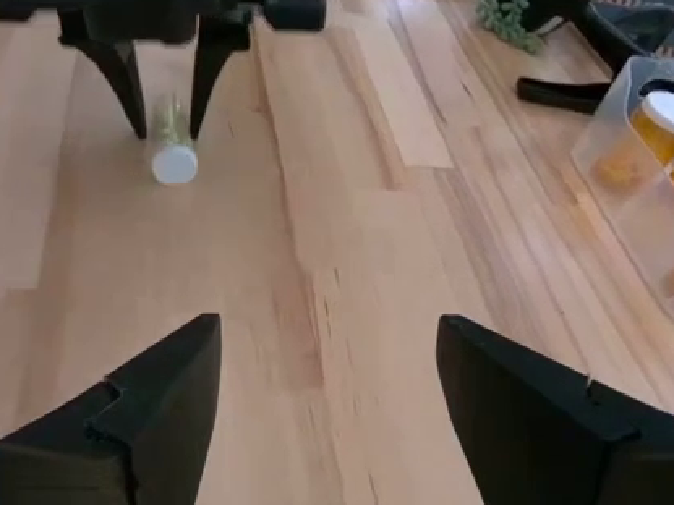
The straight-line distance between the surface at (188, 59) and the surface at (276, 219) is 16.6 cm.
The distance between the lens and the surface at (188, 59) is 39.1 cm.
The photo places the surface at (423, 489) at a depth of 24.6 cm.
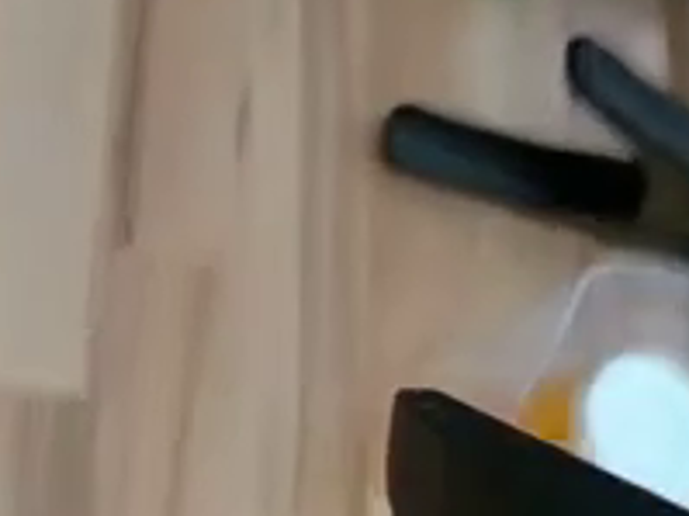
The straight-line distance between the surface at (566, 296) and the surface at (8, 157) is 16.8 cm.
The distance between the lens and the surface at (649, 247) is 45.0 cm.
The photo places the surface at (566, 296) at a depth of 33.6 cm.
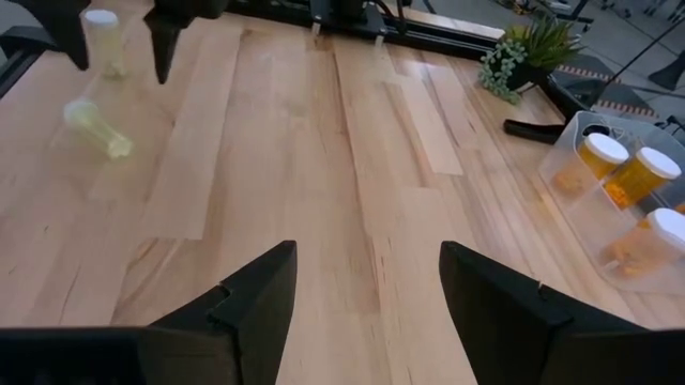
The straight-line distance between the surface at (167, 227) and the surface at (359, 204) is 16.7 cm.
The distance between the lens and the surface at (392, 297) is 27.9 cm.
The photo places the surface at (167, 227) at a depth of 27.2 cm.
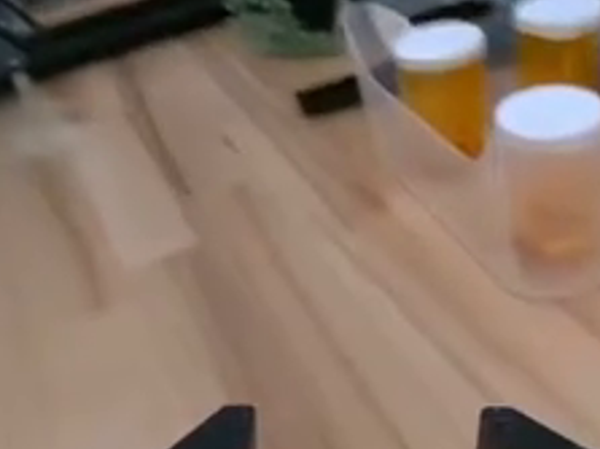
The straight-line distance between the surface at (367, 229) and the surface at (60, 221) is 18.5 cm.
The distance between the lens and the surface at (203, 168) is 53.1 cm.
The photo places the surface at (60, 221) at a depth of 50.9 cm.
